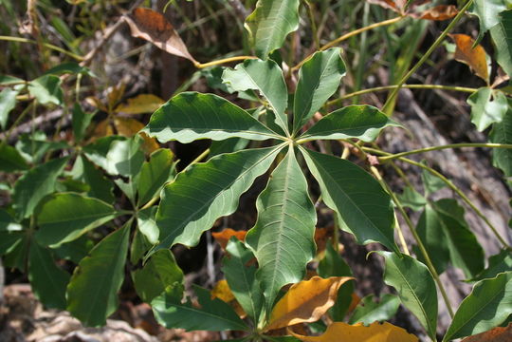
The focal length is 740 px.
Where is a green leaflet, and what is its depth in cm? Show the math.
Location: (283, 228)
Opposite edges: (268, 312), (291, 148)
Apparent size = sqrt((291 - 268)^2 + (312 - 148)^2) = 166 px
Real size ≈ 10.6 cm
Depth = focal length * real size / apparent size = 740 * 10.6 / 166 = 47.3 cm
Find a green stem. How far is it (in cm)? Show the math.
Location: (418, 242)
Opposite edges: (373, 166), (452, 316)
Apparent size = sqrt((452 - 373)^2 + (316 - 166)^2) = 170 px
Real size ≈ 12.7 cm
Depth = focal length * real size / apparent size = 740 * 12.7 / 170 = 55.3 cm
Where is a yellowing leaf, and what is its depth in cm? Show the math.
Location: (305, 301)
Opposite edges: (265, 328), (350, 276)
Apparent size = sqrt((350 - 265)^2 + (328 - 276)^2) = 100 px
Real size ≈ 7.1 cm
Depth = focal length * real size / apparent size = 740 * 7.1 / 100 = 52.5 cm
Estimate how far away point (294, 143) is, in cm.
50.9
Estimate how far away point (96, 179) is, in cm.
64.8
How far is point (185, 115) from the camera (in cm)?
49.9
